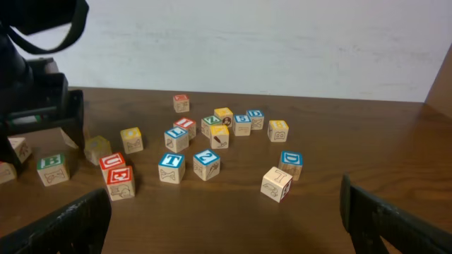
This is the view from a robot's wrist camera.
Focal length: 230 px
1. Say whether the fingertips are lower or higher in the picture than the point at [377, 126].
lower
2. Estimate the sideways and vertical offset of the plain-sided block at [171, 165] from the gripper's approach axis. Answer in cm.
left 7.3 centimeters, down 11.0 centimeters
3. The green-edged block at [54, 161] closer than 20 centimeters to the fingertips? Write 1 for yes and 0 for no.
0
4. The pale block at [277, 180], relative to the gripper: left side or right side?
right
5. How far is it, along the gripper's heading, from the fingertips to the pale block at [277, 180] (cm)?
roughly 17.6 centimeters
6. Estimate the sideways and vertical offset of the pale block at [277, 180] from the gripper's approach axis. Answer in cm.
right 7.0 centimeters, down 12.1 centimeters
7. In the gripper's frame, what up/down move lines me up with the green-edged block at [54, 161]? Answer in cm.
down 10.3 centimeters
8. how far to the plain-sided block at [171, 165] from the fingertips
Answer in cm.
roughly 23.5 centimeters
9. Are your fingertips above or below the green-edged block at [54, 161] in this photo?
below
